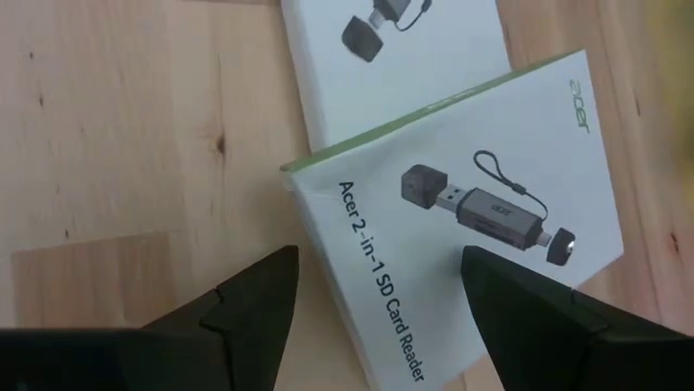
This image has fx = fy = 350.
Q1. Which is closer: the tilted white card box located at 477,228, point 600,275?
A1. The closer one is the tilted white card box located at 477,228.

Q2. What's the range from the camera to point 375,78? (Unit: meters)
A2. I'd estimate 0.115m.

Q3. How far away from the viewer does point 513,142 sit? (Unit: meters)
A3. About 0.112m.

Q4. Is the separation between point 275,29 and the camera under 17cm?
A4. Yes

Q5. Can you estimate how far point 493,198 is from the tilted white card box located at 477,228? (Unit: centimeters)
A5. Somewhere around 1.1cm.

